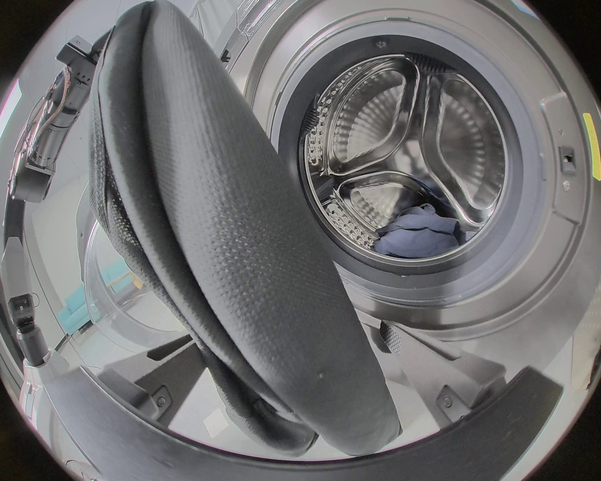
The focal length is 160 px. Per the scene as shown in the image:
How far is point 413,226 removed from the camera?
0.304 meters

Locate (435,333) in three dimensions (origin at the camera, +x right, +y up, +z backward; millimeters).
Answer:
(183, -128, -163)

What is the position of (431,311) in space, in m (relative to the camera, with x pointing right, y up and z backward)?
(0.164, -0.091, -0.160)

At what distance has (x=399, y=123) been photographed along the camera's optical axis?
29.2cm

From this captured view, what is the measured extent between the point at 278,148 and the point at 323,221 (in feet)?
0.493

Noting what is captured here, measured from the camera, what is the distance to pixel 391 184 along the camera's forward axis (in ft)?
1.282

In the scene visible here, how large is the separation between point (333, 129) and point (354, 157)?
0.104m

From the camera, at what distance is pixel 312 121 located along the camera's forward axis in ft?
0.718

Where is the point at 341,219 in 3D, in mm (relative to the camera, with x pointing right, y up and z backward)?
(126, 62, -498)

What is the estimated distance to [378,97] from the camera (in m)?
0.294

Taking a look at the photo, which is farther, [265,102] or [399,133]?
[399,133]

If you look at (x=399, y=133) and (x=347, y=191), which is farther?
(x=347, y=191)

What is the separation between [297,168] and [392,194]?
0.994ft

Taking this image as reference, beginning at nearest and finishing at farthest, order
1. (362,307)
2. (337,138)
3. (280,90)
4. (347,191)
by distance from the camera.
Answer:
1. (280,90)
2. (362,307)
3. (337,138)
4. (347,191)

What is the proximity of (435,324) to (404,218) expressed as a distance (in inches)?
9.66

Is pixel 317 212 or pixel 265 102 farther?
pixel 317 212

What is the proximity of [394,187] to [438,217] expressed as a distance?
0.169 m

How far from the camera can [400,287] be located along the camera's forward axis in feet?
0.637

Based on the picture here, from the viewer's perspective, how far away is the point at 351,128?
39.0cm

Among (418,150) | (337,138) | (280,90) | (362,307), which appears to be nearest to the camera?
(280,90)

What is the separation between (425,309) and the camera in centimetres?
16.7

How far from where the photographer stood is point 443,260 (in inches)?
7.36

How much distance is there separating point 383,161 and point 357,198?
5.88 inches
